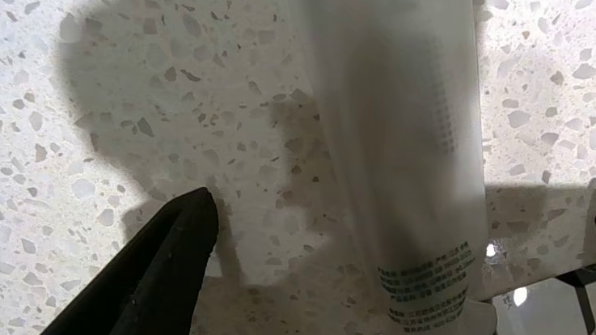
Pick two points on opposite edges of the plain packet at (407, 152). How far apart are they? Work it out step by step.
Physical size ≈ 3.3 cm
Edges: (333, 159), (481, 146)
Apparent size = √((481 - 333)² + (159 - 146)²) = 149 px
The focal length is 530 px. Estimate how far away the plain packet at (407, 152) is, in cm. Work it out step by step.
Distance = focal length × physical size / apparent size = 530 × 3.3 / 149 = 11.7 cm
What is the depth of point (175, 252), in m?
0.106
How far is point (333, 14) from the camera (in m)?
0.099
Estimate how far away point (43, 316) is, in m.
0.146
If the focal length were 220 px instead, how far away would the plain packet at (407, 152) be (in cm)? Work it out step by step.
Distance = focal length × physical size / apparent size = 220 × 3.3 / 149 = 4.9 cm
